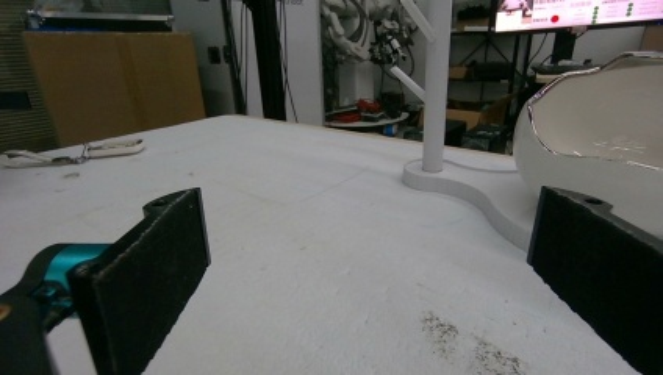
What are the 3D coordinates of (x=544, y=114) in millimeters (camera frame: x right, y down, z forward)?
(163, -55, 257)

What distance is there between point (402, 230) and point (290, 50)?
246.6cm

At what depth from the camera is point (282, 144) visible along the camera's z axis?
0.503 metres

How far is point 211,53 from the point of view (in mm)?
2280

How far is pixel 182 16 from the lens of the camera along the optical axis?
229.0 cm

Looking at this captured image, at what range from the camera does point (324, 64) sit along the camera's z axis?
292.9cm

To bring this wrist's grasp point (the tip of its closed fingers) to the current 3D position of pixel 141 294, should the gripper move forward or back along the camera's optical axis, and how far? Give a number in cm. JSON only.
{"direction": "back", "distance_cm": 4.9}

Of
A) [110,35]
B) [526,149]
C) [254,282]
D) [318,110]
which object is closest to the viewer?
[254,282]

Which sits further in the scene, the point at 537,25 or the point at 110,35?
the point at 110,35

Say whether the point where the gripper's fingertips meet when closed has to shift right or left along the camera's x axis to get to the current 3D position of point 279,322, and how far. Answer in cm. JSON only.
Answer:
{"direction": "left", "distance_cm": 3.6}

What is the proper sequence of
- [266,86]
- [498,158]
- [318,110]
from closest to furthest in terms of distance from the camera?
[498,158]
[266,86]
[318,110]

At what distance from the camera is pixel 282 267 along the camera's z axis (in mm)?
221

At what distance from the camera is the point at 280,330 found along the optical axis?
172mm

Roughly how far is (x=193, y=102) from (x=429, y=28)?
6.499 feet

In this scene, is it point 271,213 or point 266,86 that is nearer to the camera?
point 271,213

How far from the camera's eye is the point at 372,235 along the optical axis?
0.253 meters

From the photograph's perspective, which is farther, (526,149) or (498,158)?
(498,158)

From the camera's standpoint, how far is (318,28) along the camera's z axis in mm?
2576

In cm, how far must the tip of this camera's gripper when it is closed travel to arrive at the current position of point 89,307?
7.7

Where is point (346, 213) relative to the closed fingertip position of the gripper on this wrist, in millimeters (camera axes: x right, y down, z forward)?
(4, 16, 175)

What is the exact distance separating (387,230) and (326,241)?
4.8cm

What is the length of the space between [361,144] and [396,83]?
315.0cm

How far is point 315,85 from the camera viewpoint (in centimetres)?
269.7

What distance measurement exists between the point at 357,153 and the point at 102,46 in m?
1.764

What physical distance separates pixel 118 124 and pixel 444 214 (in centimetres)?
194.0

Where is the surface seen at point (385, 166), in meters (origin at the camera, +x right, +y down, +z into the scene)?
(0.063, -0.024, 0.392)

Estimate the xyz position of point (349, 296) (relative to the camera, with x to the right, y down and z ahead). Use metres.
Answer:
(0.010, 0.062, 0.194)
